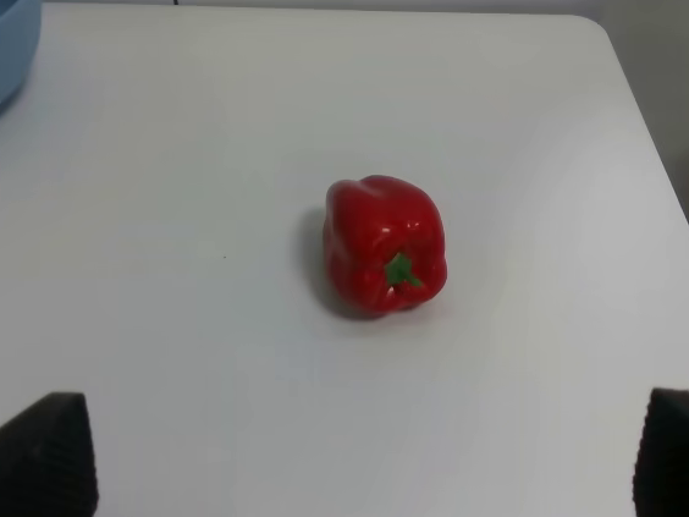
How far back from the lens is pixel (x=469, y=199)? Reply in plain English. 517 mm from the camera.
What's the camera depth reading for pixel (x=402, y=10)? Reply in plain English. The depth is 663 mm.
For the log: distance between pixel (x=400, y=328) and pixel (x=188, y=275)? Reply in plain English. Around 135 mm.
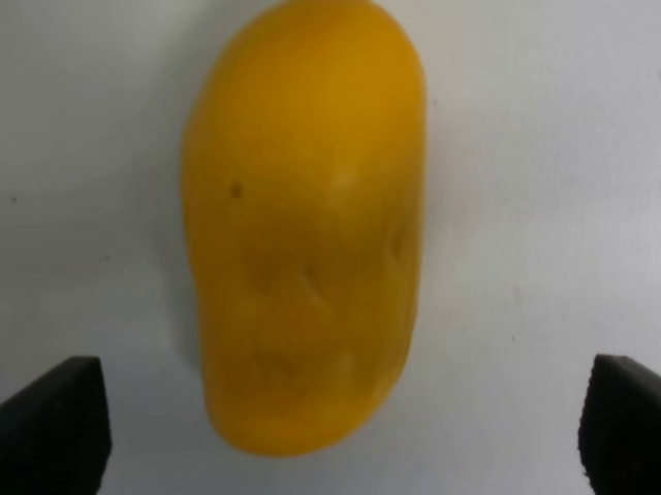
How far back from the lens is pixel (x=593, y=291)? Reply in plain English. 188 mm from the camera.
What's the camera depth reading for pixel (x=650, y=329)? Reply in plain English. The depth is 189 mm.
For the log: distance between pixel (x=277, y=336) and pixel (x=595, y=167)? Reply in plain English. Around 103 mm.
